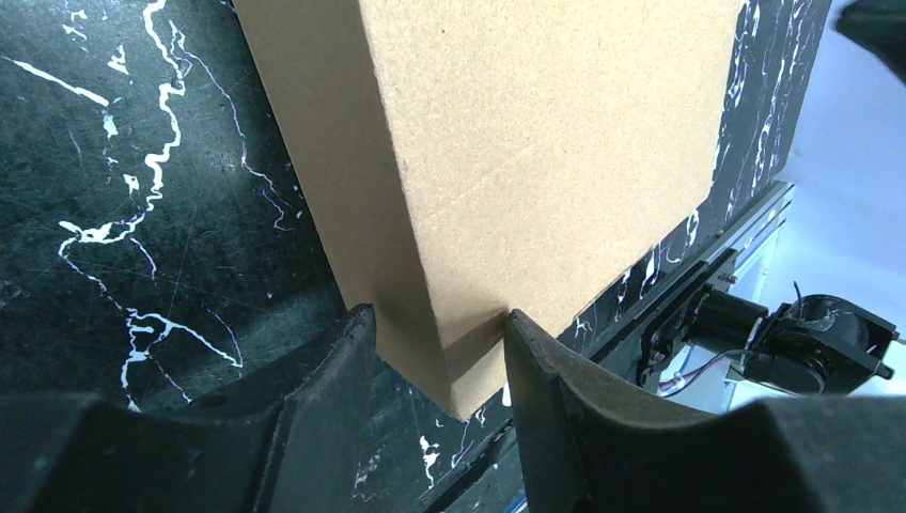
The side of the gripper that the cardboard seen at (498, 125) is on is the right.
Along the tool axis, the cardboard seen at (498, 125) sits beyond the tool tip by 0.8 inches.
